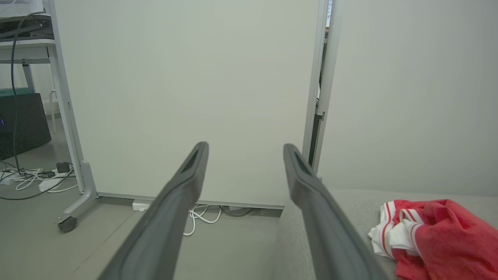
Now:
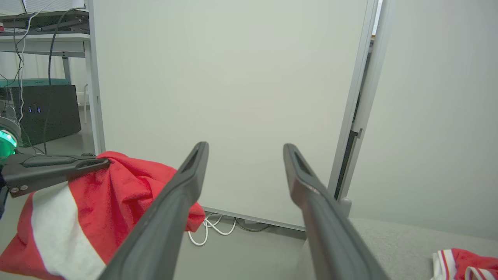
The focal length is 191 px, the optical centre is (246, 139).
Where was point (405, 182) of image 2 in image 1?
[365, 155]
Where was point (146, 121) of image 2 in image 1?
[122, 123]
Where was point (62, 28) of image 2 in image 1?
[21, 34]
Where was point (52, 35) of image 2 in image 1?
[12, 42]
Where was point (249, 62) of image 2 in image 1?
[218, 57]
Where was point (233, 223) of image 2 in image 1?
[219, 211]
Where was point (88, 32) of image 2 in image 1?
[51, 36]
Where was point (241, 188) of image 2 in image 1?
[222, 177]
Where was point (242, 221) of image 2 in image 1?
[227, 208]
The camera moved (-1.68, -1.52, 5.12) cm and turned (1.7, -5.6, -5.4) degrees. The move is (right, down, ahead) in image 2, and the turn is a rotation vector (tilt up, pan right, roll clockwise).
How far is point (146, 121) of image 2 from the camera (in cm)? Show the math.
Match in image 1: (122, 123)
Lens distortion: small
With the camera's turn undone = (122, 123) rotated by (-1.7, 5.6, 5.4) degrees = (149, 119)
Shift in x = 149 - 146 = 3 px, too small to triangulate
Depth by eye ≈ 77.7 cm
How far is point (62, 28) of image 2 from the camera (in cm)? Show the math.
Match in image 1: (21, 34)
Lens distortion: too large to triangulate
Depth by eye ≈ 85.7 cm
